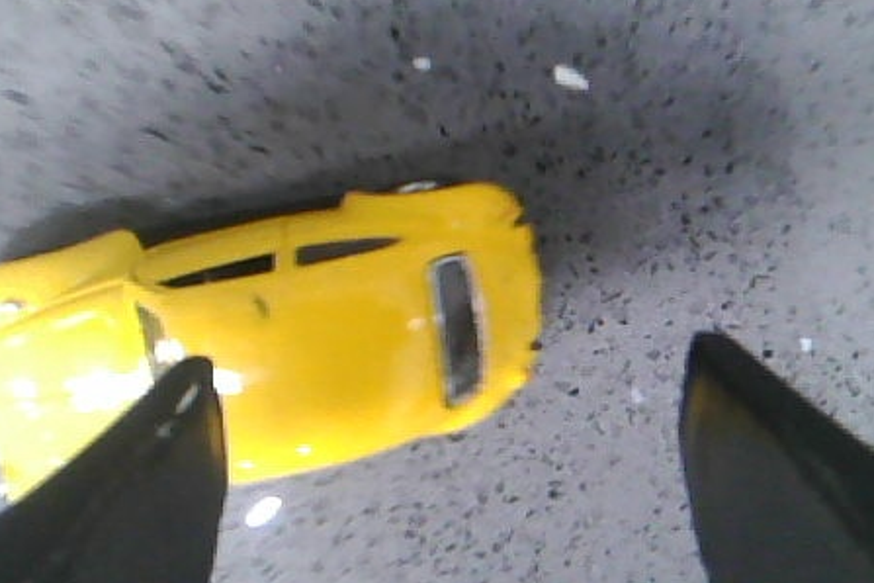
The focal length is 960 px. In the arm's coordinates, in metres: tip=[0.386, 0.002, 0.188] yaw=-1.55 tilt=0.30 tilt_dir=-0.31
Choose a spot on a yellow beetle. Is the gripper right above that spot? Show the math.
Yellow beetle: at (366, 325)
Going straight down, the gripper lands at: (440, 326)
Error right in the image ~ -0.012 m
Error up in the image ~ 0.001 m
Image right, in the arm's axes = (cos(yaw), sin(yaw)) = (cos(-1.55), sin(-1.55)) = (0.021, -1.000)
Image up, in the arm's axes = (-sin(yaw), cos(yaw)) = (1.000, 0.021)
Move = error right * image right + error up * image up = -0.012 * (0.021, -1.000) + 0.001 * (1.000, 0.021) = (0.001, 0.012) m
New position = tip + move = (0.386, 0.002) + (0.001, 0.012) = (0.387, 0.014) m
Length of the move = sqrt(0.001**2 + 0.012**2) = 0.012 m
Lined up (within 0.02 m)? 0.012 < 0.02, so yes
